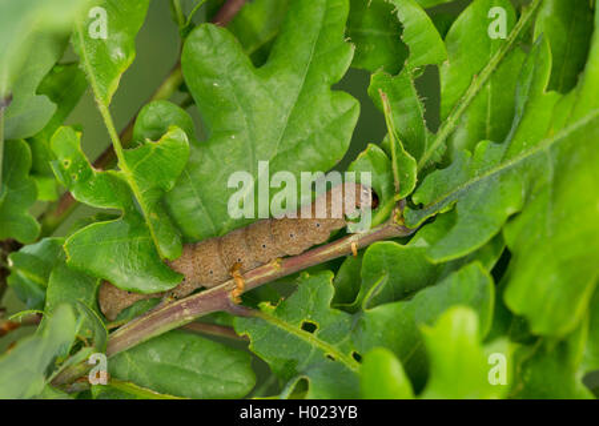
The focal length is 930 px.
Prompt: Please determine how far apart the branch seen at (222, 296) and the green oak leaf seen at (117, 236) are.
Response: 0.016 metres.

Prompt: Please determine how far apart the spot at pixel (529, 250) and the spot at pixel (101, 91) are.
1) 0.007 metres 2) 0.014 metres 3) 0.027 metres 4) 0.055 metres
Response: 4

Prompt: Please determine how far apart the spot at pixel (290, 325) and the spot at pixel (342, 321) are.
Response: 0.007 metres.

Prompt: Relative to the spot at pixel (529, 250), how far back does the branch seen at (222, 296) sit?
1) 0.116 metres 2) 0.053 metres 3) 0.024 metres 4) 0.011 metres
Response: 3

Prompt: In this picture, how far from the camera is the green oak leaf seen at (117, 236)?
1) 0.174 metres 2) 0.122 metres 3) 0.086 metres 4) 0.247 metres
Response: 2

Prompt: Tell me the distance from the viewpoint to the spot at pixel (342, 321).
1) 0.119 metres 2) 0.198 metres
Response: 1

Prompt: From where this photo was taken, how far away is the spot at pixel (290, 325)?
1) 0.122 metres 2) 0.022 metres 3) 0.068 metres 4) 0.038 metres
Response: 1

Prompt: the depth at the spot at pixel (101, 91)?
1) 0.081 metres 2) 0.056 metres 3) 0.039 metres 4) 0.116 metres
Response: 4

